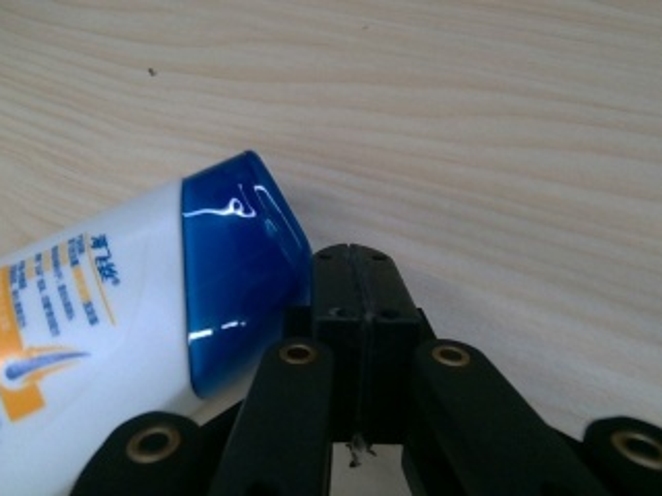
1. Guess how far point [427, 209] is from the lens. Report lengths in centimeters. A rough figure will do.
~14 cm
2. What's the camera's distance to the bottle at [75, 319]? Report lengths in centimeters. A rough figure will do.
~9 cm
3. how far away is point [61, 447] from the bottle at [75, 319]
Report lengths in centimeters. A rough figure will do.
~3 cm
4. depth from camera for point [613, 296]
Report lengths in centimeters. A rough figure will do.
~12 cm
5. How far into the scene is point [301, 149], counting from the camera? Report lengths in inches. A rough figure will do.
~6 in
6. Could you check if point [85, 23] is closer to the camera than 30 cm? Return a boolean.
True
